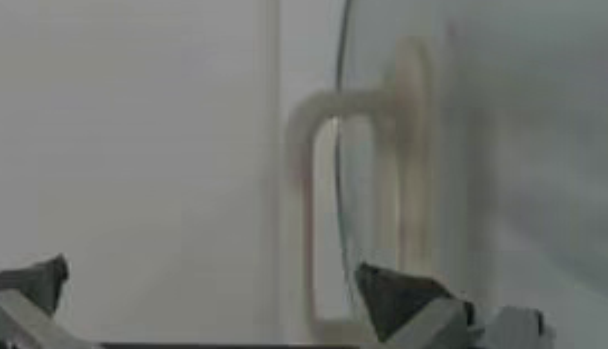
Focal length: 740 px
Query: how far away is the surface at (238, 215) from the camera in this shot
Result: ~564 mm.
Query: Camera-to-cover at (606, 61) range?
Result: ~195 mm.
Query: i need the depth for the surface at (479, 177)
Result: ~261 mm.
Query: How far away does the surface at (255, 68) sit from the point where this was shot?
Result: ~528 mm.
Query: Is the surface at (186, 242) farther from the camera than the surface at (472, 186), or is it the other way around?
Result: The surface at (186, 242).
